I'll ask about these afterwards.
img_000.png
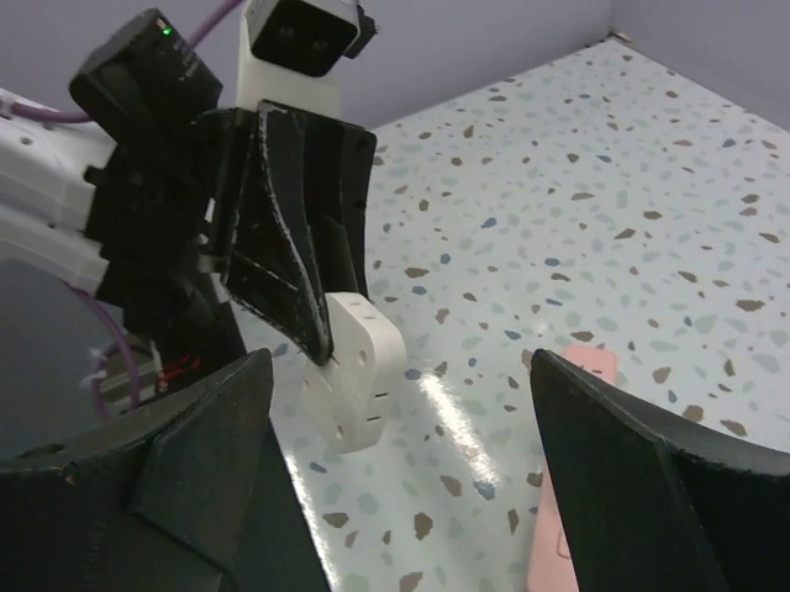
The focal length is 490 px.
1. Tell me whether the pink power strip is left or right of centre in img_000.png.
right
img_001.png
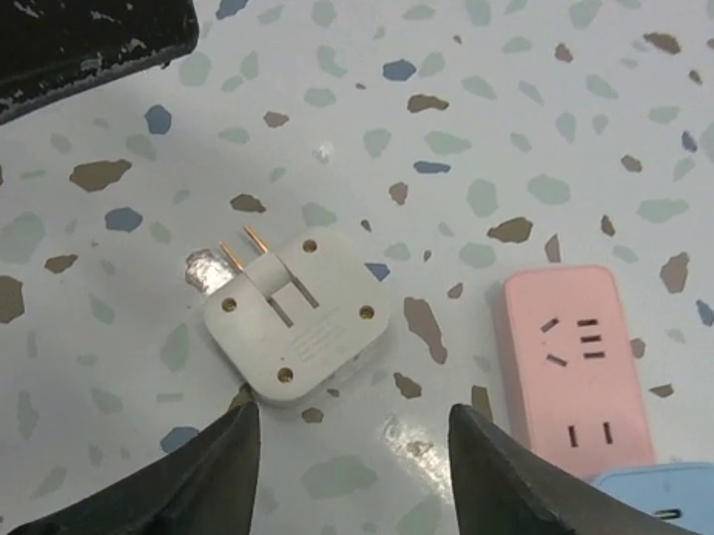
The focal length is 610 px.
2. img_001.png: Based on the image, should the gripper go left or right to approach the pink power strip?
right
